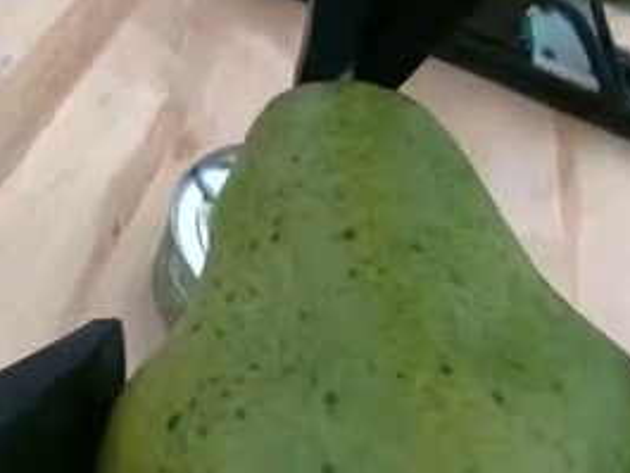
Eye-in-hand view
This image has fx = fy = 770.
Operator: What is the range offset of the point at (514, 36) behind the point at (457, 402)?
Robot: Along the optical axis, the point at (514, 36) is offset behind the point at (457, 402) by 37.1 cm.
Operator: What's the range from the camera to the point at (600, 376)?
Robot: The photo places the point at (600, 376) at a depth of 8.2 cm.
Operator: How far away does the point at (148, 24) sit from the point where this was shot?
Robot: From the lens, the point at (148, 24) is about 36.6 cm away.
Operator: How far from the camera would you say the point at (571, 96) is?
Robot: The point at (571, 96) sits 44.3 cm from the camera.
Operator: Please compute the straight-line distance between the point at (312, 319) and the point at (295, 398).
Robot: The point at (295, 398) lies at a distance from the point at (312, 319) of about 1.0 cm.
Operator: Find the depth of the point at (312, 319).
Robot: The z-distance from the camera to the point at (312, 319) is 8.2 cm.
Operator: What depth would a depth sensor at the camera report for the point at (295, 398)?
Robot: By my estimate, the point at (295, 398) is 7.5 cm from the camera.
